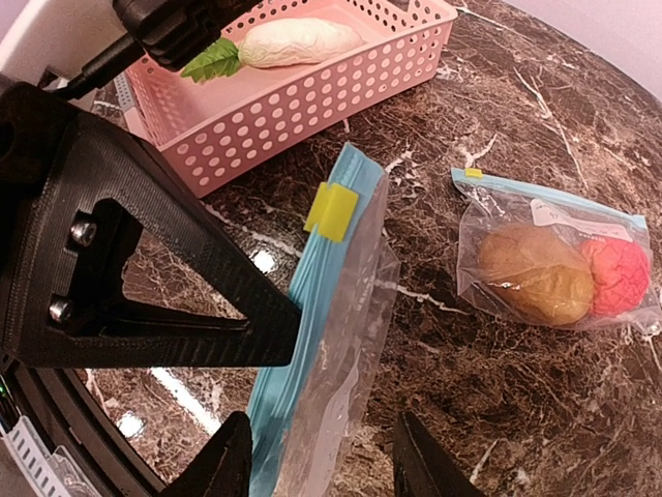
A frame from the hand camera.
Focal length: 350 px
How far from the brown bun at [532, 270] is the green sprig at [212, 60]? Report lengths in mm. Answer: About 351 mm.
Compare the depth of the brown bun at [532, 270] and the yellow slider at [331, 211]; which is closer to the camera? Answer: It looks like the yellow slider is nearer.
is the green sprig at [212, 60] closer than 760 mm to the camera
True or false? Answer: true
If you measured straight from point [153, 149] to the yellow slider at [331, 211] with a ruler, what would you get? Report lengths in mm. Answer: Around 56 mm.
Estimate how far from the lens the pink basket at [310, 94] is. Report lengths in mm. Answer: The camera is 257 mm from the pink basket at [310, 94].
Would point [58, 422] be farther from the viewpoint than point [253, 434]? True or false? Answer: true
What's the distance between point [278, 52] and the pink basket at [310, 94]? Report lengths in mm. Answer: They're about 100 mm apart.
